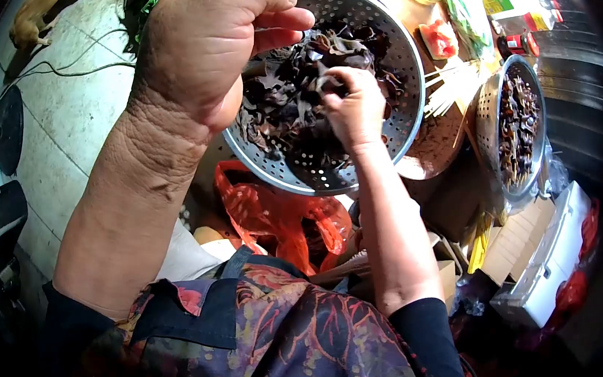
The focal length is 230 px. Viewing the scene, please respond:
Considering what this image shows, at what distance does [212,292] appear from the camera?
0.576 feet

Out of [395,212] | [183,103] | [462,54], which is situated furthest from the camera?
[462,54]

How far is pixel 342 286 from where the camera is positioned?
0.312 m

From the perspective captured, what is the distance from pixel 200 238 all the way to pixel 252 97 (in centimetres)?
33.7

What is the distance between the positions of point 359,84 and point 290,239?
352 mm

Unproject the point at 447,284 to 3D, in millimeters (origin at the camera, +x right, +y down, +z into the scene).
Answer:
(472, 299, 571)

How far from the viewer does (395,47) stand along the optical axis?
1.044 ft

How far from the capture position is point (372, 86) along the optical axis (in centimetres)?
27.7

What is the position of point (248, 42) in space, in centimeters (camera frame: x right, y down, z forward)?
(-2.2, -6.4, 8.2)

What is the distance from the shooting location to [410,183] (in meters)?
0.751

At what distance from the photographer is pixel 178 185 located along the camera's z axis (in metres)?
0.118

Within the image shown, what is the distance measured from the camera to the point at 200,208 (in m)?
0.578

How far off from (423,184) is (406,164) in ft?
0.755

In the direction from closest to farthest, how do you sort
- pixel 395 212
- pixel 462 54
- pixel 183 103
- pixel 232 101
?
1. pixel 183 103
2. pixel 232 101
3. pixel 395 212
4. pixel 462 54

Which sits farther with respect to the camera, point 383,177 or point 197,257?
point 197,257

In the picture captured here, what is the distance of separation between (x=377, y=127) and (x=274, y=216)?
0.282m

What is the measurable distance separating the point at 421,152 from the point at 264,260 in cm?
56.9

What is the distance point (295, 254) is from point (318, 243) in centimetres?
12.2

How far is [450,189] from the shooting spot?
0.732m

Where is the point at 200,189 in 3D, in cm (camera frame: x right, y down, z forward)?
(-26.6, 0.3, 56.3)

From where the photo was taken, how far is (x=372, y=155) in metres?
0.283

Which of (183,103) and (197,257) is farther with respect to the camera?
(197,257)

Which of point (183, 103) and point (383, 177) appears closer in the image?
point (183, 103)
